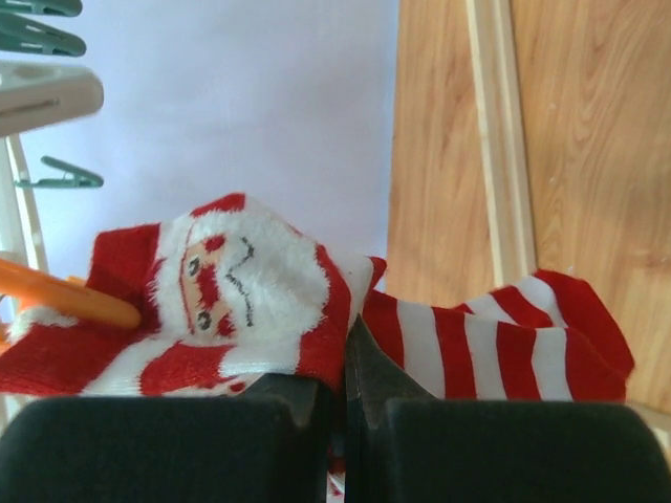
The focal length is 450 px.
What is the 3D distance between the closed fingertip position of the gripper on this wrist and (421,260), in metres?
0.509

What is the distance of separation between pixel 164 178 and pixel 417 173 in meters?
0.338

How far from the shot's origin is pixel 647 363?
34.4cm

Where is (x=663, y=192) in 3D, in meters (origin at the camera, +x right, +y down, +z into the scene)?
(0.235, -0.042, 0.316)

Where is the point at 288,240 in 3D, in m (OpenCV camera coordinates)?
(-0.012, -0.003, 0.114)

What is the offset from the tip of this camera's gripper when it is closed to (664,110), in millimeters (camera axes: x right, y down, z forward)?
(227, -118, 159)

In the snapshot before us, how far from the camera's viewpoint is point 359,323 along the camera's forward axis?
122mm

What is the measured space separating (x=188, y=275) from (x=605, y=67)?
369 millimetres

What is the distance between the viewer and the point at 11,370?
9.9 centimetres

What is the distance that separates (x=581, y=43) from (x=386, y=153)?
0.356 meters

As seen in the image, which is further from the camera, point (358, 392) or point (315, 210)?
point (315, 210)

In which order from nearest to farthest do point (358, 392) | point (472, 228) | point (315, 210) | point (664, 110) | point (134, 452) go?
point (134, 452), point (358, 392), point (664, 110), point (472, 228), point (315, 210)

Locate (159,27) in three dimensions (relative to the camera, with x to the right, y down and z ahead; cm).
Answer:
(-20.6, -26.2, 53.4)

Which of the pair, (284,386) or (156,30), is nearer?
(284,386)

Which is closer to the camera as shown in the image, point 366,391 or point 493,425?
point 493,425

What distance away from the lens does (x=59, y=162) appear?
0.539 meters

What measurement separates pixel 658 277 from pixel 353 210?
1.465ft

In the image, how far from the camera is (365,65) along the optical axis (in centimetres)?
63.7

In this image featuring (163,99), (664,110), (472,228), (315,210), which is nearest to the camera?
(664,110)

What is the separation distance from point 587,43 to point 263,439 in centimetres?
42.5

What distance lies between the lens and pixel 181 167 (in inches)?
23.58

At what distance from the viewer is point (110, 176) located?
572 mm

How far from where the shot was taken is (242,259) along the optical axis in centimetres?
11.1

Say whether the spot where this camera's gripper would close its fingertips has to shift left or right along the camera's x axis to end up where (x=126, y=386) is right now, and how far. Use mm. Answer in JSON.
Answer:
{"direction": "left", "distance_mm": 48}

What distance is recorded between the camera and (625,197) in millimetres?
344

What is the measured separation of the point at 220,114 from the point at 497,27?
34.7 cm

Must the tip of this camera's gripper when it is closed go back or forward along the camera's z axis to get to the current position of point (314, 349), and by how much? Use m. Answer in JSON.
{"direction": "back", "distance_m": 0.055}
